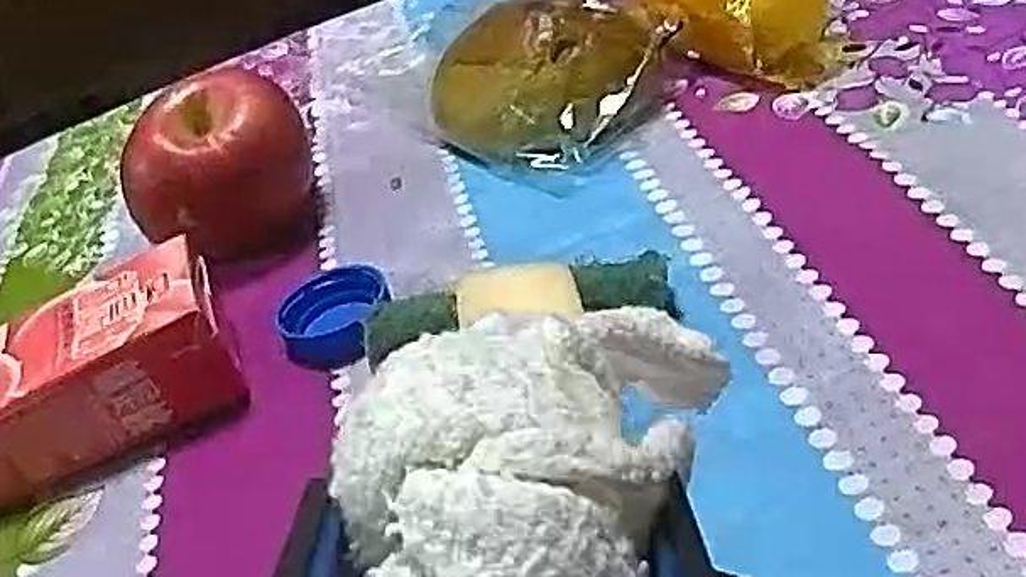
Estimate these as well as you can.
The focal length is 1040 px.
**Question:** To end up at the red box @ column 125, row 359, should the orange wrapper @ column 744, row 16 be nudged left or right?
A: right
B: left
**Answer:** B

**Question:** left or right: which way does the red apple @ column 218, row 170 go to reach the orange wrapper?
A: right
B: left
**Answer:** A

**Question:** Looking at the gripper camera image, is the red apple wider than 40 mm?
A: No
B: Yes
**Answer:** B

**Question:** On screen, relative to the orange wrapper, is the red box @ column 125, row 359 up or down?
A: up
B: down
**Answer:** B

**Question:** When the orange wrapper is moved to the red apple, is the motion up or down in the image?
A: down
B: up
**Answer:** A

